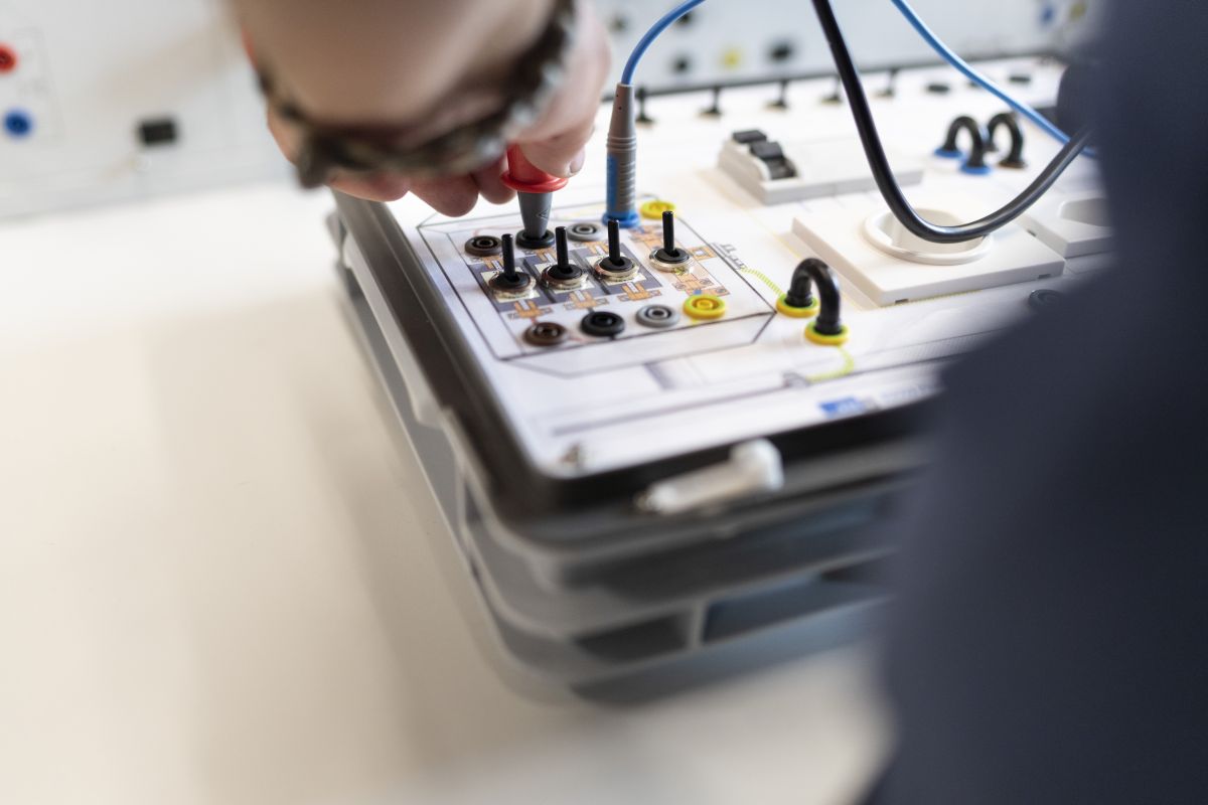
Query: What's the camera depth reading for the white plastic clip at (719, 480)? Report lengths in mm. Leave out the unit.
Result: 423
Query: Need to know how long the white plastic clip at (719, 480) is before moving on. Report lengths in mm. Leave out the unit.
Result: 44
